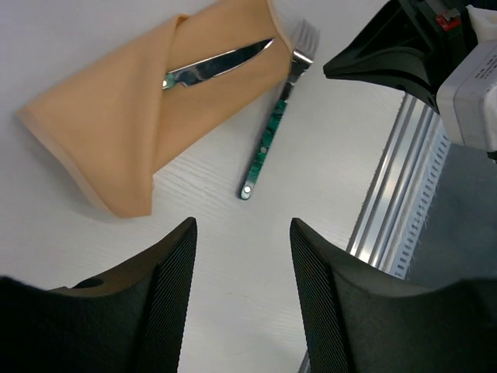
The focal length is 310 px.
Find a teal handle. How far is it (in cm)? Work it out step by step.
Position in the image: (266, 139)
Edge pixels: (243, 199), (282, 99)
Apparent span = √((282 - 243)² + (199 - 99)²) = 107 px
Real span ≈ 11.7 cm
Depth = focal length · real span / apparent span = 310 · 11.7 / 107 = 33.9 cm
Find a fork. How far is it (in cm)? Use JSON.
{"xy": [307, 38], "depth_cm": 34.9}
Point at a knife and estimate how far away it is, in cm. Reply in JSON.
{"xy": [214, 66], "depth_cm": 29.1}
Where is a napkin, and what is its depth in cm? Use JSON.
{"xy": [109, 122], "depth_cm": 24.3}
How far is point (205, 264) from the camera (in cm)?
31.6
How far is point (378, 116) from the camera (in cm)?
41.5
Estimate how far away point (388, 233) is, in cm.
44.5
